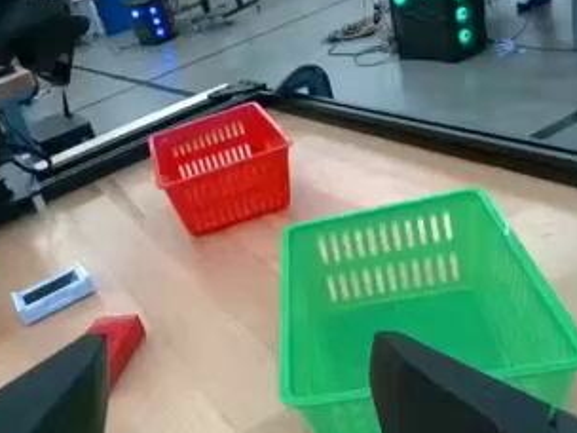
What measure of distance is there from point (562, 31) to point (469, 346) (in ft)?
11.905

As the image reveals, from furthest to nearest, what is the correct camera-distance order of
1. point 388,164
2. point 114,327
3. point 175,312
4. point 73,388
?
point 388,164
point 175,312
point 114,327
point 73,388

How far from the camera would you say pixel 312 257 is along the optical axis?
363mm

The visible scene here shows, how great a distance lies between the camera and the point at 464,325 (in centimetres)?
34.8

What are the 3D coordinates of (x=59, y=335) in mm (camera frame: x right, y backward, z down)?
(-168, -432, 87)

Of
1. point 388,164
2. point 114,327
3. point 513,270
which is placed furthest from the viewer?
point 388,164

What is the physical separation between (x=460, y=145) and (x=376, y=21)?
4174mm

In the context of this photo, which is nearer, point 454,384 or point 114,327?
point 454,384

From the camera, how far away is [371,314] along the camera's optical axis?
37.1cm

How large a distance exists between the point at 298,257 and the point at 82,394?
0.909ft

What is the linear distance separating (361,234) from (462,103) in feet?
9.516

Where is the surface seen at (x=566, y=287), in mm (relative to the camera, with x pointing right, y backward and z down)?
(148, -359, 39)

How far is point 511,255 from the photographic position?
0.299 meters

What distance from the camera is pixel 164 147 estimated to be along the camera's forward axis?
2.026ft

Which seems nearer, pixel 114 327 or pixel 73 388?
pixel 73 388

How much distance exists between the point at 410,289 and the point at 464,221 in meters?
0.050

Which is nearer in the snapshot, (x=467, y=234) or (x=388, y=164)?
(x=467, y=234)

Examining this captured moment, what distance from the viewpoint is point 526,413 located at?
0.255 feet

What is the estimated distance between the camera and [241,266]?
46.2 centimetres

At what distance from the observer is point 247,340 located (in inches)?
14.87

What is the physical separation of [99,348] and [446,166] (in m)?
0.465

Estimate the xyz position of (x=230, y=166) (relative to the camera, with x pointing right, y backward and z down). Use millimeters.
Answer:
(-48, -497, -40)

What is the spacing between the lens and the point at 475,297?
1.198ft
